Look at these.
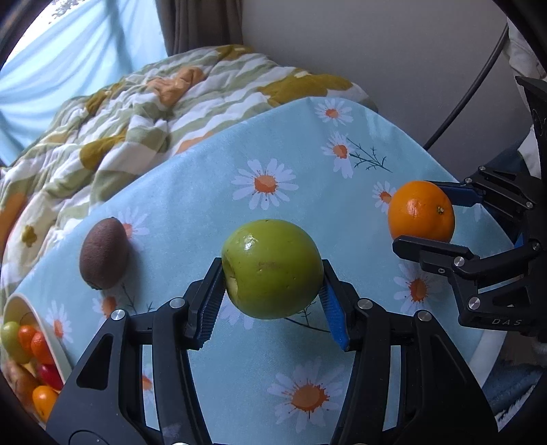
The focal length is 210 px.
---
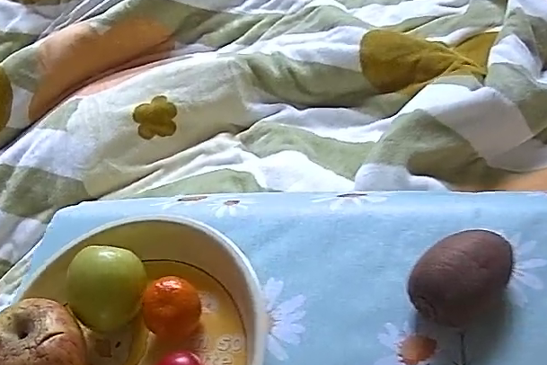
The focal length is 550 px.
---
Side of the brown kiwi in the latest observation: right.
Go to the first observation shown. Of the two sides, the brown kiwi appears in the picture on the left.
